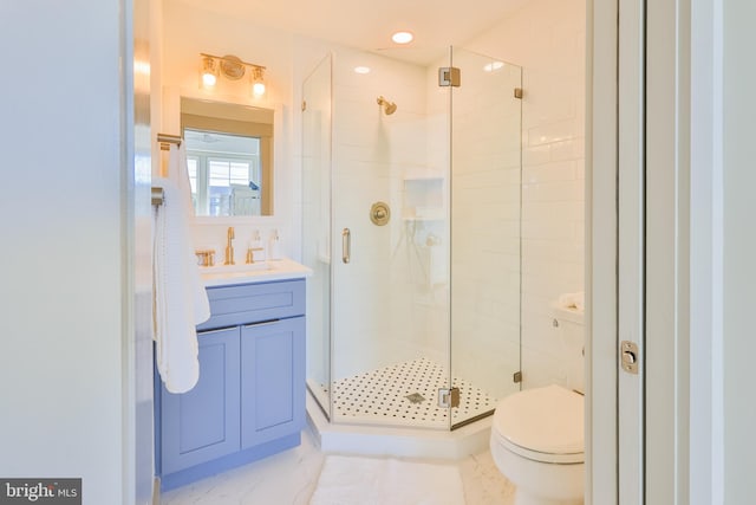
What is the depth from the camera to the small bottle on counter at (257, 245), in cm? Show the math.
Opposite edges: (256, 229), (264, 260)
True span across the view ≈ 19.5 cm
Span in pixels = √((264 − 256)² + (260 − 229)²) = 32 px
Focal length ≈ 360 px
Distance from the camera = focal length × true span ÷ span in pixels = 360 × 19.5 ÷ 32 = 219.4 cm
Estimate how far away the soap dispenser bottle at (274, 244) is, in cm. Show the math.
Opposite edges: (273, 230), (277, 259)
True span across the view ≈ 19.0 cm
Span in pixels = √((277 − 273)² + (259 − 230)²) = 29 px
Distance from the camera = focal length × true span ÷ span in pixels = 360 × 19.0 ÷ 29 = 235.9 cm
